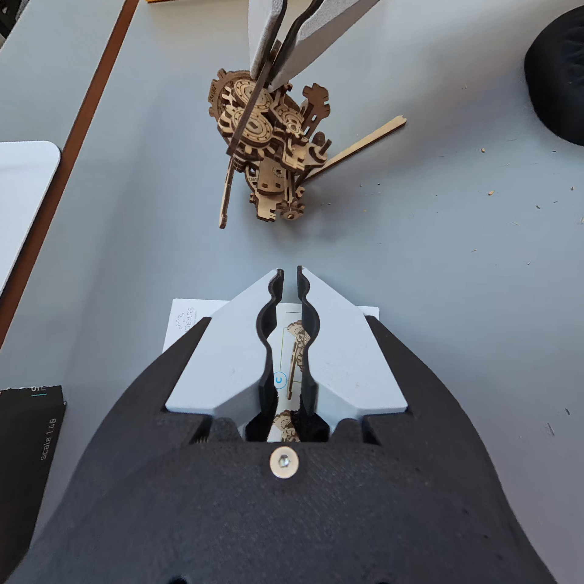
Which is nearer to the camera, would you say: the loose wooden stick at (363, 145) or the wooden gear model at (268, 142)? Tell me briefly.
=> The wooden gear model, I think.
Is the surface at (346, 7) at less than 6.5 cm from the camera? Yes or no?
=> No.
How much is the distance from the surface at (179, 137) to the wooden gear model at (268, 142) (centimetres)? Tell me briefly.
=> About 15.1 cm.
What depth would a depth sensor at the camera report for the surface at (292, 401) (centimetres)? Tell me briefly.
=> Estimated at 14.6 cm.
Can you tell how far the surface at (441, 10) is from the camera (centimetres)? Tell me briefly.
=> 22.6 cm from the camera.
Estimate the camera's range to the surface at (140, 255). (Unit: centimetres) Tell me briefly.
=> 19.1 cm or so.
How far back from the lens is the surface at (418, 149) (centimetres)? Tell me briefly.
=> Maybe 18.6 cm.
